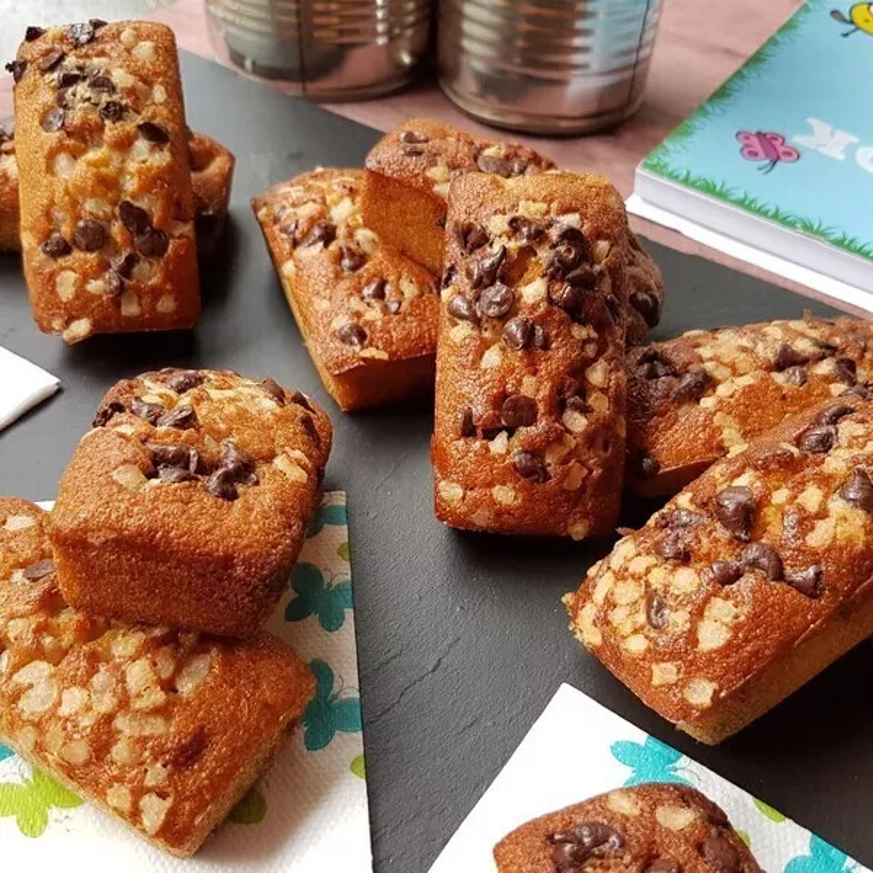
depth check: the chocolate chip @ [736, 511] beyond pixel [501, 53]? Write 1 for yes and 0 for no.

0

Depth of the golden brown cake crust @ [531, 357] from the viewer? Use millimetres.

Somewhere near 358 mm.

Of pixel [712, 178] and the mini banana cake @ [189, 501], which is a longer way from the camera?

Pixel [712, 178] is the more distant one.

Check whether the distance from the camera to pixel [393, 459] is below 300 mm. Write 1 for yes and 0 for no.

0

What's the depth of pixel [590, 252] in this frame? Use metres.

It's roughly 0.365 m from the lens.

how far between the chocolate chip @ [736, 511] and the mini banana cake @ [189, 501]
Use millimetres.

110 mm

